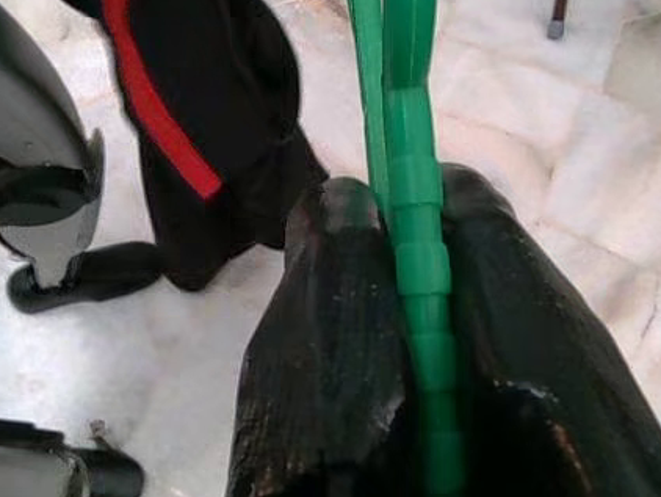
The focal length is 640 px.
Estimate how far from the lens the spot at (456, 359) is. 0.065 meters
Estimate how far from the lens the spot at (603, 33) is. 1.071 meters
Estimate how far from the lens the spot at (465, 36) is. 1.032 meters
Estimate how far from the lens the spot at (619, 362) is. 0.062 meters
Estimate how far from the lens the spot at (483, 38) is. 1.035 meters
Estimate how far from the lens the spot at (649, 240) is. 0.953 meters
